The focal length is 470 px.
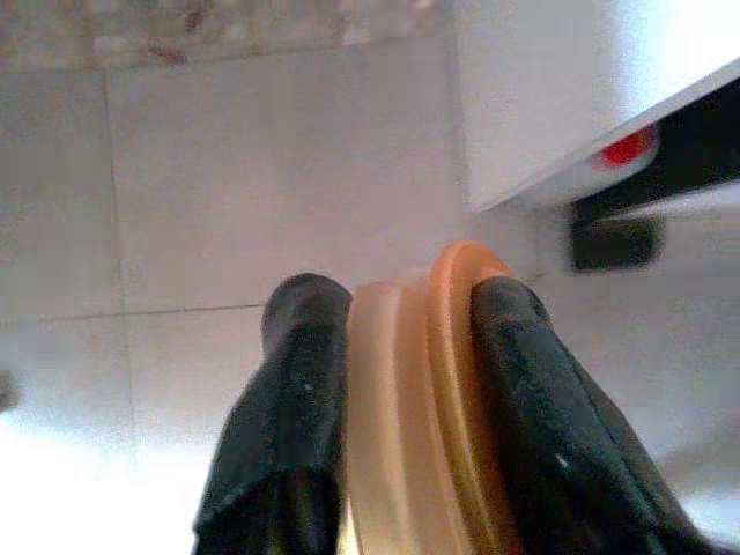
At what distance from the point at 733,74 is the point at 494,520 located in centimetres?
25.2

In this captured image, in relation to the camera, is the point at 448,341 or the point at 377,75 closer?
the point at 448,341

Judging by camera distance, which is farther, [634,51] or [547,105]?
[547,105]

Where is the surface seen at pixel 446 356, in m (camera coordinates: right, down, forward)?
(0.012, 0.013, 0.077)

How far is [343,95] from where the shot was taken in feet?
2.113

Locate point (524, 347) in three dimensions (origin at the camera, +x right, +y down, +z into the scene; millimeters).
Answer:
(23, 11, 71)

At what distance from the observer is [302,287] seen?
0.320 ft

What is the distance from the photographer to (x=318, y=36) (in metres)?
0.643

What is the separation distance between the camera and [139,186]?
64.5cm

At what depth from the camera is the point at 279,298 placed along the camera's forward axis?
10.3 centimetres

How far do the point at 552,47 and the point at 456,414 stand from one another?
1.312 feet

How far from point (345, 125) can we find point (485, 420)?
24.40 inches

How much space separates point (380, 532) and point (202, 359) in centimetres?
63.0

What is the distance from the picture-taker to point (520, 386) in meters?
0.066

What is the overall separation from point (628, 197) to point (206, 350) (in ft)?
1.873

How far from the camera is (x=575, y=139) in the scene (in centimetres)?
35.6

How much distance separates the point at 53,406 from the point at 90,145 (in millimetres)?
365

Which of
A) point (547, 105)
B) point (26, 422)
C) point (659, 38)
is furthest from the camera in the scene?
point (26, 422)

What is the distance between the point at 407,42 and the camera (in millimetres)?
644

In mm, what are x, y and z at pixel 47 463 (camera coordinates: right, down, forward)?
(-445, 258, 635)

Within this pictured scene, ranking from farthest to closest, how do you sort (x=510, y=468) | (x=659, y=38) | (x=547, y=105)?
(x=547, y=105), (x=659, y=38), (x=510, y=468)

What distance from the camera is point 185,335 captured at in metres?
0.643

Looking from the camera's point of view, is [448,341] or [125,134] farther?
[125,134]
